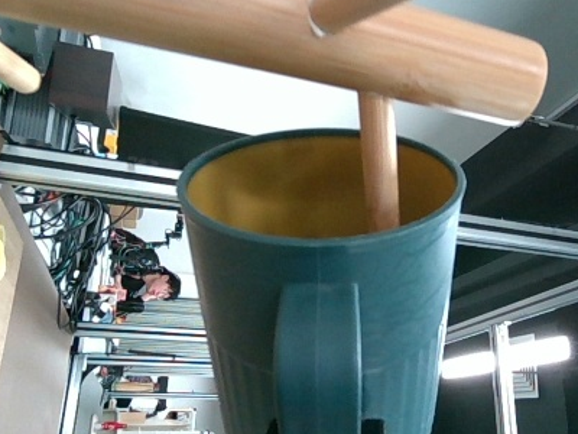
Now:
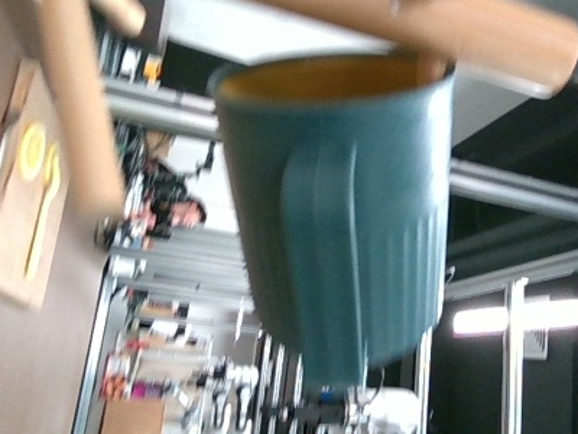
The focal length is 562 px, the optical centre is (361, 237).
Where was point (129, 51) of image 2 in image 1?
[79, 123]
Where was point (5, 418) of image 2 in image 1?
out of view
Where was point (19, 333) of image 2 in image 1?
out of view
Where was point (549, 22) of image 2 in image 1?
[507, 42]
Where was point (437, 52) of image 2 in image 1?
[375, 85]
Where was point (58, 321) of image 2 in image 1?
[18, 413]
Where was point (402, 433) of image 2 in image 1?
out of view
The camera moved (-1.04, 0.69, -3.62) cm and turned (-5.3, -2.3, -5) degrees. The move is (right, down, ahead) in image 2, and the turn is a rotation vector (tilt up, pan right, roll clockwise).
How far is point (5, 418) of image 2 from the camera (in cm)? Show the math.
Same point in image 1: out of view, so can't triangulate
Estimated depth ≈ 81.5 cm
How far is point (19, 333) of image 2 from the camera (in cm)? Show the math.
Same point in image 1: out of view, so can't triangulate
Estimated depth ≈ 81.3 cm
